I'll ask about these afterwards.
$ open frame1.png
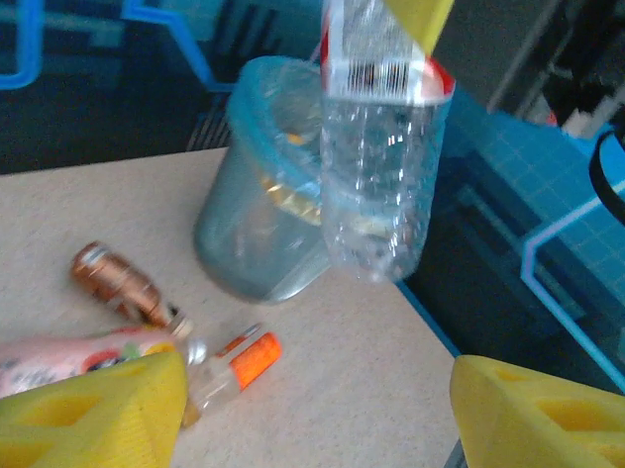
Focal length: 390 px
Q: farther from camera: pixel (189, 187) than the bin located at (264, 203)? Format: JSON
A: {"answer": true}
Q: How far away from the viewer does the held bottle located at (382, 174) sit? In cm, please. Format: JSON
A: {"answer_cm": 19.4}
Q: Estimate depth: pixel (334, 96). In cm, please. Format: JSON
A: {"answer_cm": 18.5}
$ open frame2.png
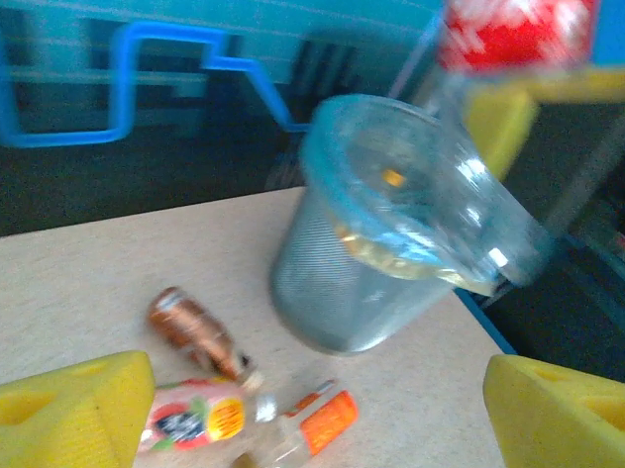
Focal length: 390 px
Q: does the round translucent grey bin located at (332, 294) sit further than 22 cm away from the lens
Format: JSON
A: {"answer": true}
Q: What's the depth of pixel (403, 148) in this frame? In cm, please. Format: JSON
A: {"answer_cm": 56.0}
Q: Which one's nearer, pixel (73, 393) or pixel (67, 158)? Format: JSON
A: {"answer": "pixel (73, 393)"}
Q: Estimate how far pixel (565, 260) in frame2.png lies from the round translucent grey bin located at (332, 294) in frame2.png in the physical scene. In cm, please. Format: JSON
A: {"answer_cm": 42.6}
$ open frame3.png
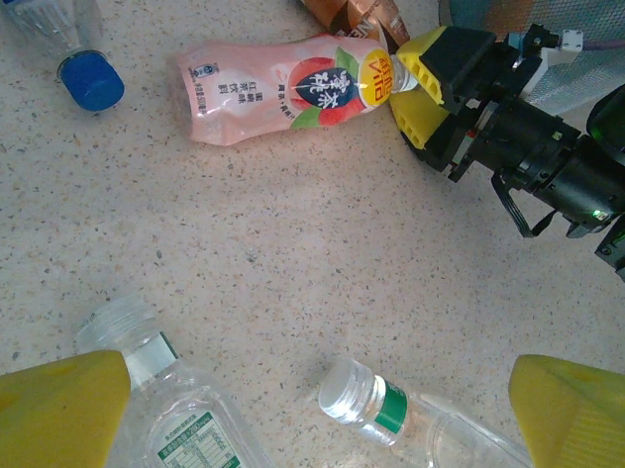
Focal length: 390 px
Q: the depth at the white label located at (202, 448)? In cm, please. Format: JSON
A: {"answer_cm": 19.1}
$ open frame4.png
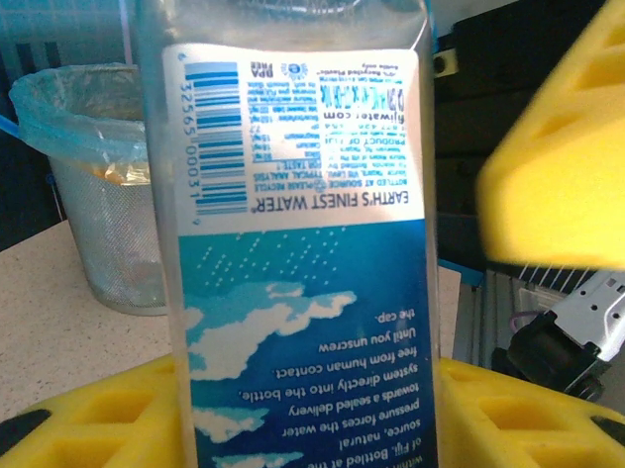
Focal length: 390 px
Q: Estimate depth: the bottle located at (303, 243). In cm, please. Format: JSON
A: {"answer_cm": 5.7}
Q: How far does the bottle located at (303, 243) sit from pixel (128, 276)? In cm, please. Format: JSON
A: {"answer_cm": 50.7}
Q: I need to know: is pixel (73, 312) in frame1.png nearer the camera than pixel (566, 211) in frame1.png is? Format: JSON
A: {"answer": true}
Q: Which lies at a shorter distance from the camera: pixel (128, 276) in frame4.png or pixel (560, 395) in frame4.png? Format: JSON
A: {"answer": "pixel (560, 395) in frame4.png"}
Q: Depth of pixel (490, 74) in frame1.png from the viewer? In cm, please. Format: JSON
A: {"answer_cm": 14.3}
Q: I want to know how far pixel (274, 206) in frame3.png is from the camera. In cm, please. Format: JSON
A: {"answer_cm": 30.3}
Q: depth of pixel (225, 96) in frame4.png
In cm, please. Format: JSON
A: {"answer_cm": 5.5}
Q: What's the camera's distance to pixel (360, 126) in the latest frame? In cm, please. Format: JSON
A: {"answer_cm": 5.8}
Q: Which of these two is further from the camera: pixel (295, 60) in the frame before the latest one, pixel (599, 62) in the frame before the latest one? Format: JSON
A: {"answer": "pixel (599, 62) in the frame before the latest one"}
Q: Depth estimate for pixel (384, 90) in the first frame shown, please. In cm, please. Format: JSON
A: {"answer_cm": 16.9}
